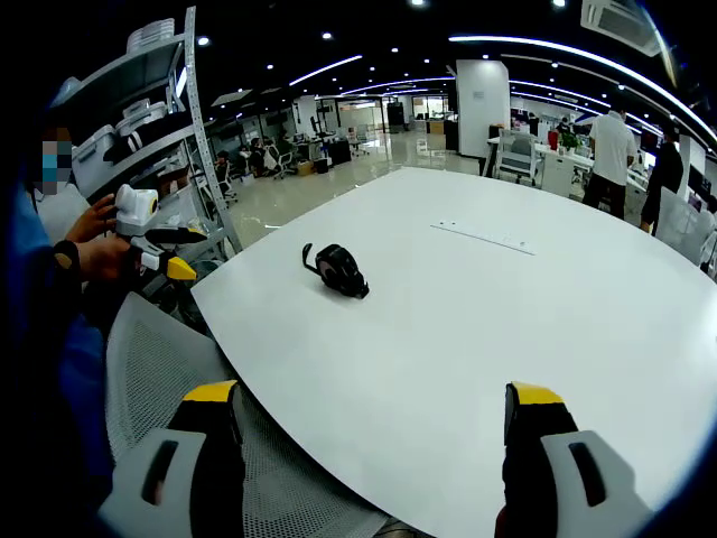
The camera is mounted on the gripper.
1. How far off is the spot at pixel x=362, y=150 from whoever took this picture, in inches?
215.5
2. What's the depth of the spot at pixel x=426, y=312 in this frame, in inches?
15.4
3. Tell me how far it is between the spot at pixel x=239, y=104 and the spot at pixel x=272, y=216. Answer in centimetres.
482.8
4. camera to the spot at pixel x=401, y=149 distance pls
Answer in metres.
5.393
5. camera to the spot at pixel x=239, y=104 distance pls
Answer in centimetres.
474.4
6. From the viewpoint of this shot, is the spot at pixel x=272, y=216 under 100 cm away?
nope
